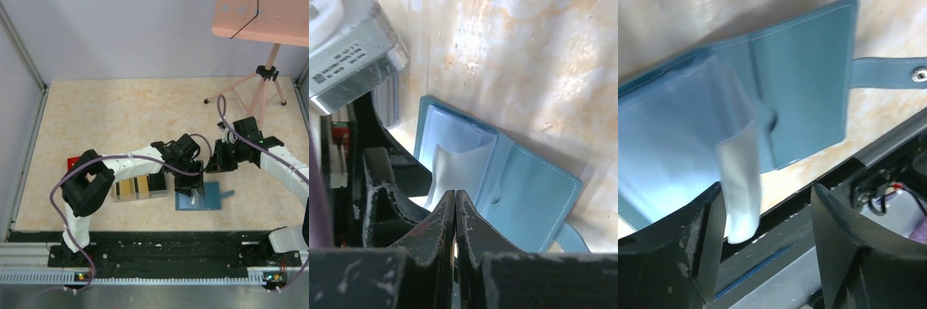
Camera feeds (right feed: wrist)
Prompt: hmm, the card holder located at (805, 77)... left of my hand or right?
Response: Right.

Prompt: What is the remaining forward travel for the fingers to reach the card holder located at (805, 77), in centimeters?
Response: 5.2 centimeters.

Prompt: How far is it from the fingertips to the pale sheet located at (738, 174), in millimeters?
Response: 38 millimeters.

